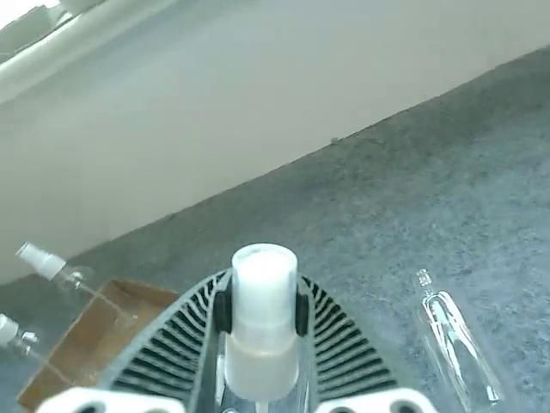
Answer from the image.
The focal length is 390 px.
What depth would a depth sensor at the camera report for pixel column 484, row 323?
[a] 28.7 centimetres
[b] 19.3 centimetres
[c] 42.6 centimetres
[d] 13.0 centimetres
[a] 28.7 centimetres
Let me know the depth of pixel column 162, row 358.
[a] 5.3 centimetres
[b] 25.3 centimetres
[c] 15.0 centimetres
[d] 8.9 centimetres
[d] 8.9 centimetres
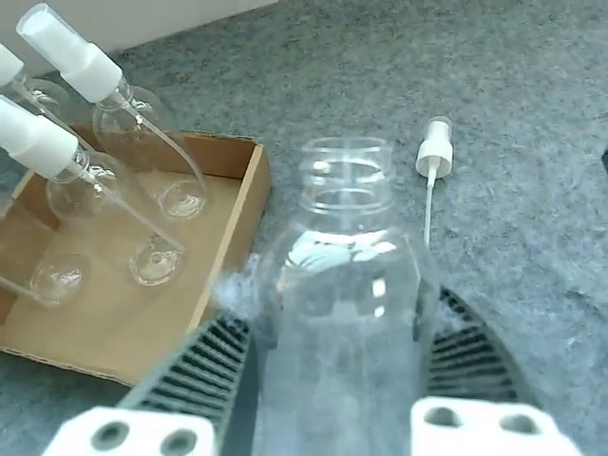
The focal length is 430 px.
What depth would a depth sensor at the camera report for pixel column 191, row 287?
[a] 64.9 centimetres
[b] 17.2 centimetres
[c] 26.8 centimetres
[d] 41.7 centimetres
[c] 26.8 centimetres
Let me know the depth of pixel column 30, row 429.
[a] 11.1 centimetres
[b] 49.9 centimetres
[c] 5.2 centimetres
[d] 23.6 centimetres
[d] 23.6 centimetres
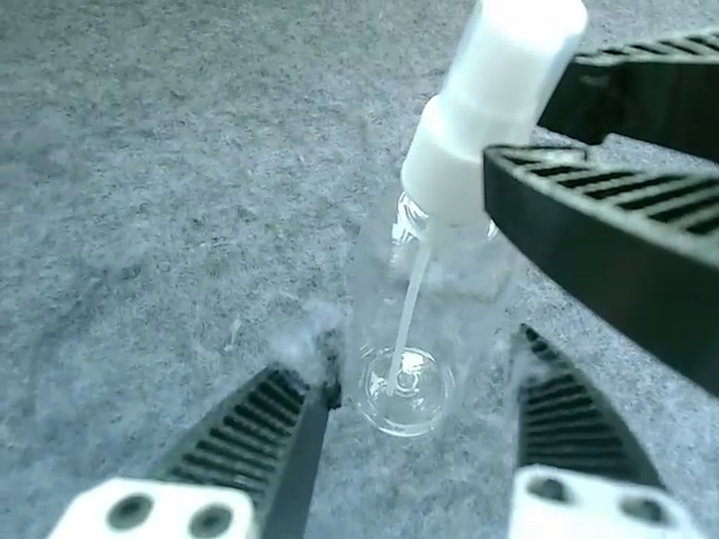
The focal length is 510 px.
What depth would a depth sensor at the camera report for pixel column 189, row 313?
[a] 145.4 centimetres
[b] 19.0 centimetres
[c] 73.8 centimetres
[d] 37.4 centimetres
[b] 19.0 centimetres
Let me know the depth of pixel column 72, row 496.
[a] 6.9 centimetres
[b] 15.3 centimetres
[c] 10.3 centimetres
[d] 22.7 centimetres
[b] 15.3 centimetres
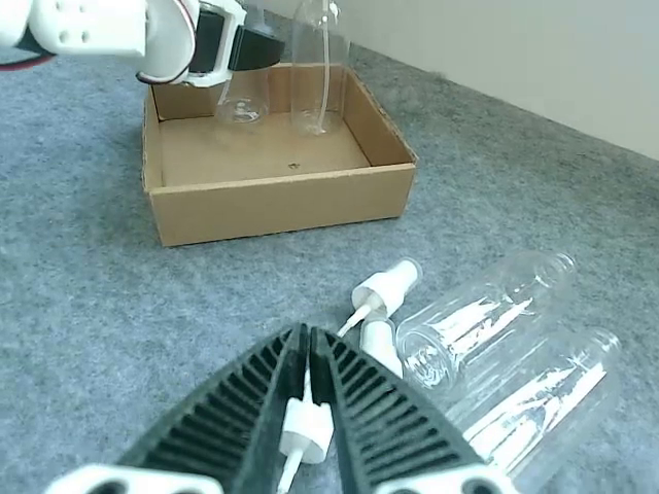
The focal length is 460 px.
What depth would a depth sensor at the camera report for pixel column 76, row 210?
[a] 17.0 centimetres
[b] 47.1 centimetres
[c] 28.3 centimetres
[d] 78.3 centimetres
[c] 28.3 centimetres
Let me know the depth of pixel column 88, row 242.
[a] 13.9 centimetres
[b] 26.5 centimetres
[b] 26.5 centimetres
